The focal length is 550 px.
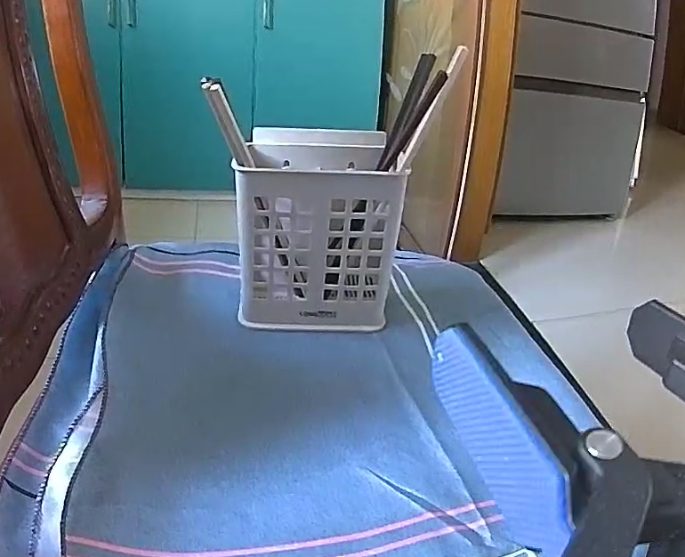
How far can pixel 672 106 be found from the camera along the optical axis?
3658 mm

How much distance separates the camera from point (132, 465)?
0.321 metres

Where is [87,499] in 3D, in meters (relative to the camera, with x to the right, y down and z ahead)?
(-0.143, 0.142, 0.288)

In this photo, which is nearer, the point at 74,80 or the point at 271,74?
the point at 74,80

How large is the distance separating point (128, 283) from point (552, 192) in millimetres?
1687

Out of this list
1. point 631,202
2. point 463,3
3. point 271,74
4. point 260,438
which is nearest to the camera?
point 260,438

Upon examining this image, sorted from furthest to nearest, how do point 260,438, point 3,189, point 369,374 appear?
point 369,374 → point 260,438 → point 3,189

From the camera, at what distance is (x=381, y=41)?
5.316 ft

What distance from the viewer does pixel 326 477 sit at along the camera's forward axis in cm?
34.4

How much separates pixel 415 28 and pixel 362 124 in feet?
1.324

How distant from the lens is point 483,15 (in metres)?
1.063

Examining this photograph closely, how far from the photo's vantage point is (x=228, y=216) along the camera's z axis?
166.5 centimetres

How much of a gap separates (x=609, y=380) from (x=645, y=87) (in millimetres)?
1173

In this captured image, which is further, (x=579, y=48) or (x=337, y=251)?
(x=579, y=48)

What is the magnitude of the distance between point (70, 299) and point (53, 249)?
0.040 m

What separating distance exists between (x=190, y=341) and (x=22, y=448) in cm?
17.6

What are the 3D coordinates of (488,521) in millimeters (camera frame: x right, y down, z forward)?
(99, 155, 315)

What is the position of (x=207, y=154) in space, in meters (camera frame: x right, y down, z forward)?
(-0.430, -0.398, 1.683)

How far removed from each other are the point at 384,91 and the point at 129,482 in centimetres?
161.6

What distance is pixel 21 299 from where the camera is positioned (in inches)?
11.70

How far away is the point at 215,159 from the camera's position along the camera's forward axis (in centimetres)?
169.9

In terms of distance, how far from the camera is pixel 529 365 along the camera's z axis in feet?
1.478

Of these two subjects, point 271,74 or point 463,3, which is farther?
point 271,74
